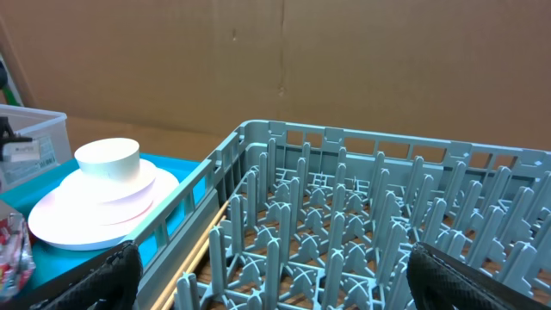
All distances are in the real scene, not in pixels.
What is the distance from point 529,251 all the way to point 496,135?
36.2 cm

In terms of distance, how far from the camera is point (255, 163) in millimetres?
489

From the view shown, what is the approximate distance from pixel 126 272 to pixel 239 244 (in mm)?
231

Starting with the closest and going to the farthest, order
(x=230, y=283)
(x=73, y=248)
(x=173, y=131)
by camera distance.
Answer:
(x=230, y=283) < (x=73, y=248) < (x=173, y=131)

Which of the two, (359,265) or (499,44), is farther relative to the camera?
(499,44)

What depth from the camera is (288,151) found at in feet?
1.59

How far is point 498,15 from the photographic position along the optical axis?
0.44 meters

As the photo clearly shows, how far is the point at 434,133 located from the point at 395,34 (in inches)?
7.99

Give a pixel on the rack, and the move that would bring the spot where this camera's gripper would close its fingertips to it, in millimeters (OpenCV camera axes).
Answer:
(362,225), offset (114, 56, 262)

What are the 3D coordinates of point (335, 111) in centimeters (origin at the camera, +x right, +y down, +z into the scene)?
(12.9, -8.8, 58.0)

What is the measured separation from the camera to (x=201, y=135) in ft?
2.23

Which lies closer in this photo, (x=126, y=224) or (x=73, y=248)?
(x=73, y=248)

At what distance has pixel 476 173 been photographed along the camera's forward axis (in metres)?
0.40

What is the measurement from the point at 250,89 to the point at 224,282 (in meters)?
0.44

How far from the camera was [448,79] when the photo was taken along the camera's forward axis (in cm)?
49.6

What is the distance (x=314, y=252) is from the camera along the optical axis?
314mm

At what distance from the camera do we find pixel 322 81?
22.13 inches

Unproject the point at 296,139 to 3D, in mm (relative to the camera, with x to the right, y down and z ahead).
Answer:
(41, -25, 492)
